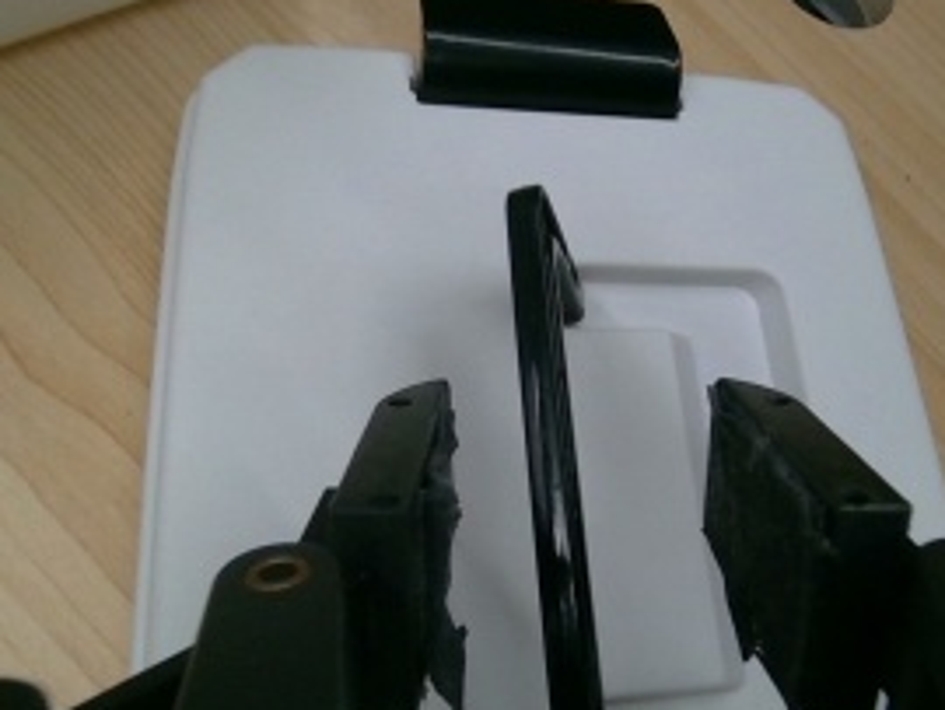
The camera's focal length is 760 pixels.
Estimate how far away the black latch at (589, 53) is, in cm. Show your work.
Physical size ≈ 6.5 cm
Edge pixels: (424, 42), (679, 60)
Size in the image = √((679 - 424)² + (60 - 42)²) = 256 px
Distance from the camera = focal length × physical size / size in the image = 760 × 6.5 / 256 = 19.3 cm
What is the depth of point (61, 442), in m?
0.17
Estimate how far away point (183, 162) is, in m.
0.17
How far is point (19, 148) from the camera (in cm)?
19.0
